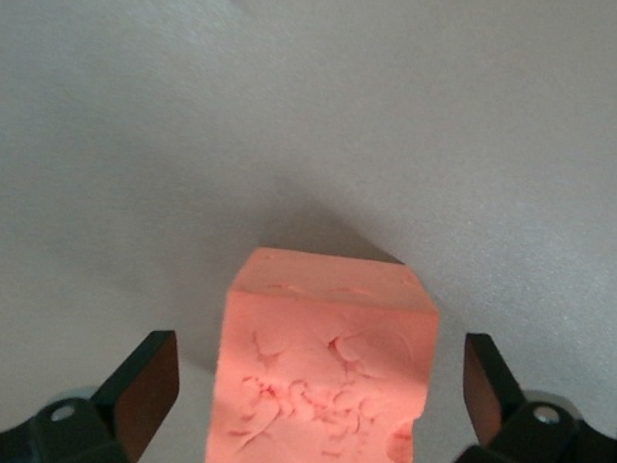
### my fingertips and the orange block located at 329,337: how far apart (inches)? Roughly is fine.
About 1 in.

